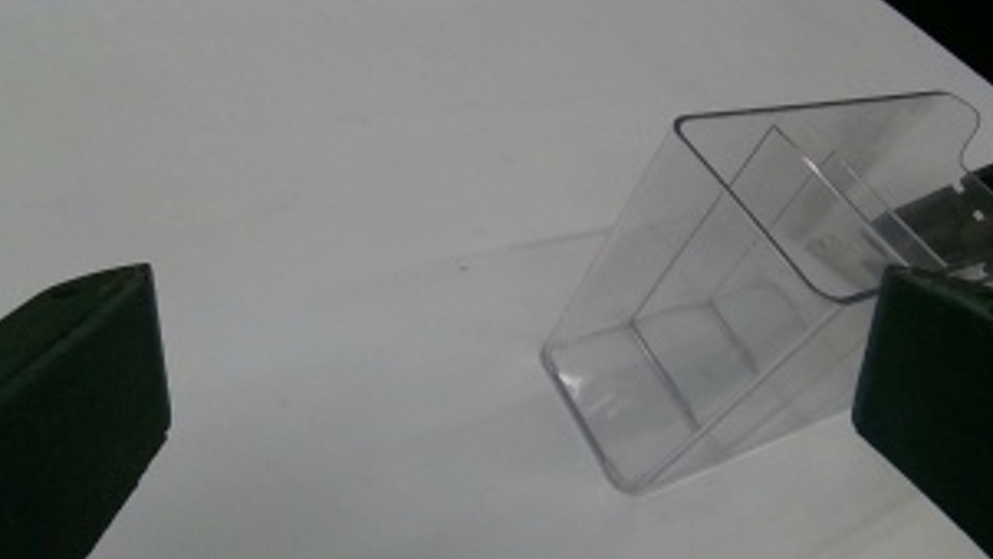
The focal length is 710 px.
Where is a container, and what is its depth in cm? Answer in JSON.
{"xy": [794, 195], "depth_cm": 20.2}
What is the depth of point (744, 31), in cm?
45.8
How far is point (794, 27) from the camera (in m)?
0.48
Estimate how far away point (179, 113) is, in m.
0.28
